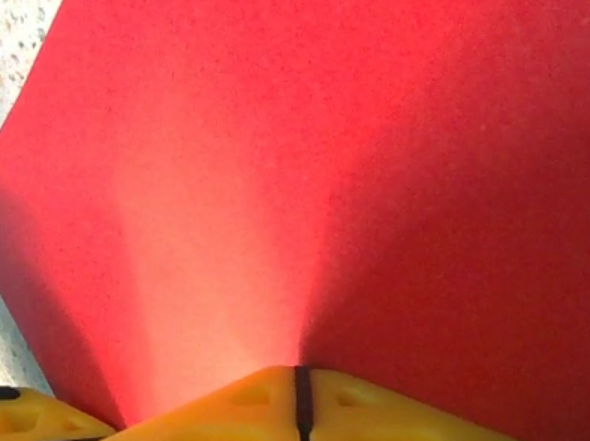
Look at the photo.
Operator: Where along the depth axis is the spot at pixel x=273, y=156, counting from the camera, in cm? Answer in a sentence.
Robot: The distance between the lens and the spot at pixel x=273, y=156 is 8.2 centimeters.
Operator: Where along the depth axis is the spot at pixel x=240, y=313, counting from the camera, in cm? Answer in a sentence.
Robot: The distance between the lens and the spot at pixel x=240, y=313 is 10.2 centimeters.
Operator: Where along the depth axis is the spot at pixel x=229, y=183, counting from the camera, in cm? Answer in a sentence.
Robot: The distance between the lens and the spot at pixel x=229, y=183 is 9.1 centimeters.
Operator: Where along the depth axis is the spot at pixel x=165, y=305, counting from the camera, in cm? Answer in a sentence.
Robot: The distance between the lens and the spot at pixel x=165, y=305 is 12.0 centimeters.
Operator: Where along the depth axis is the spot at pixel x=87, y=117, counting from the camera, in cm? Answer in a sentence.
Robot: The distance between the lens and the spot at pixel x=87, y=117 is 11.5 centimeters.
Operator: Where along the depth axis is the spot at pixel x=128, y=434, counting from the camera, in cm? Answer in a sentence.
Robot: The distance between the lens and the spot at pixel x=128, y=434 is 7.1 centimeters.
